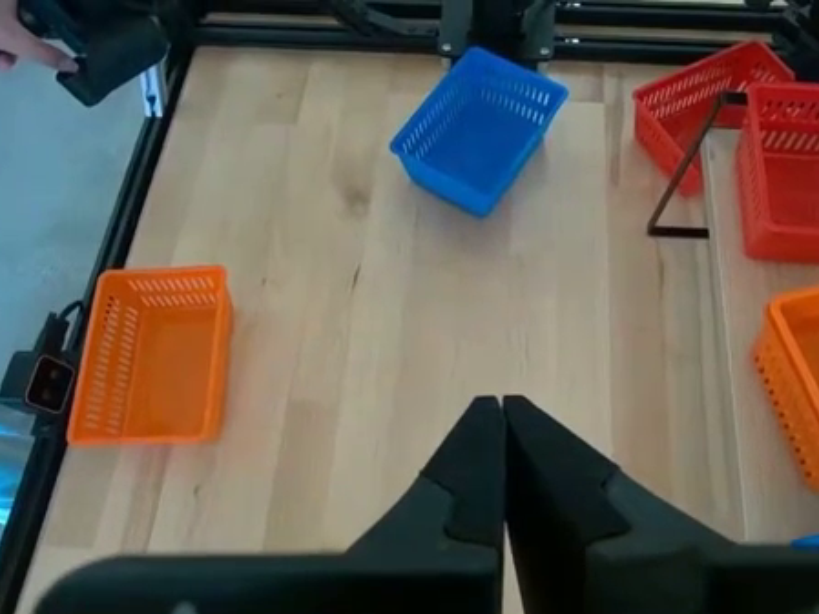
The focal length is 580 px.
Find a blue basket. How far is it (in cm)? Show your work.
Position in the image: (466, 143)
Endpoints: (433, 191), (515, 64)
Size in the image = √((515 − 433)² + (191 − 64)²) = 151 px
Real size ≈ 15.5 cm
Depth = focal length × real size / size in the image = 580 × 15.5 / 151 = 59.5 cm
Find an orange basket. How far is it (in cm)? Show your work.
Position in the image: (150, 398)
Endpoints: (149, 270), (149, 441)
Size in the image = 441 − 270 = 171 px
Real size ≈ 15.2 cm
Depth = focal length × real size / size in the image = 580 × 15.2 / 171 = 51.6 cm
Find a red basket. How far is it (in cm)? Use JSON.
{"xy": [677, 99], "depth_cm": 59.1}
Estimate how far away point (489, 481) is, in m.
0.070
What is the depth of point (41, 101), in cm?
172.0
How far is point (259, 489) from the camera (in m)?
0.497
